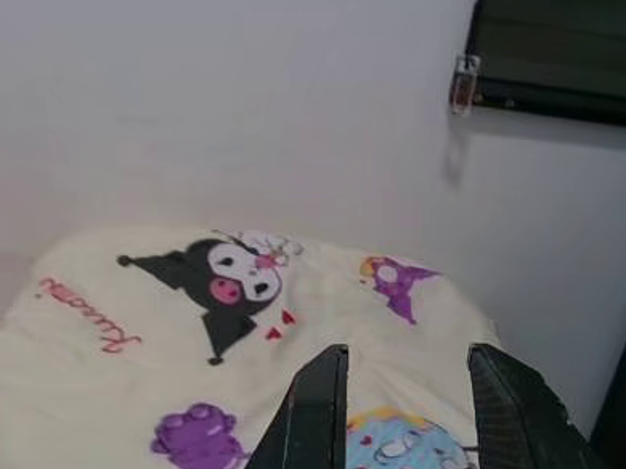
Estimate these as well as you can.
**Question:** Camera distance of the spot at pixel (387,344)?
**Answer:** Its depth is about 81.4 centimeters.

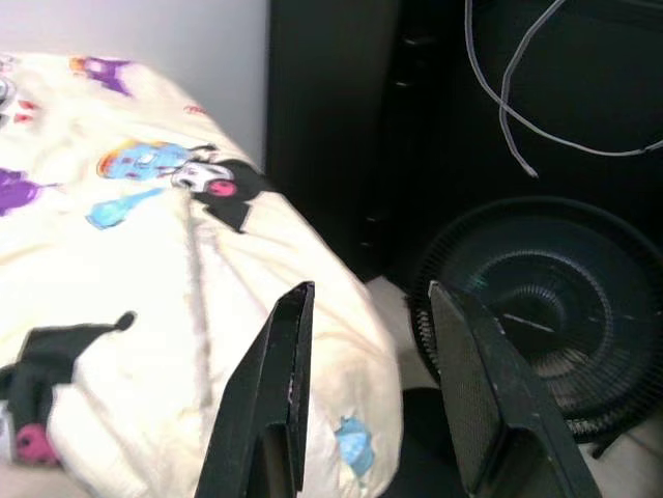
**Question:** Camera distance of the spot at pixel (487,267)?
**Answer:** Its depth is about 60.7 centimeters.

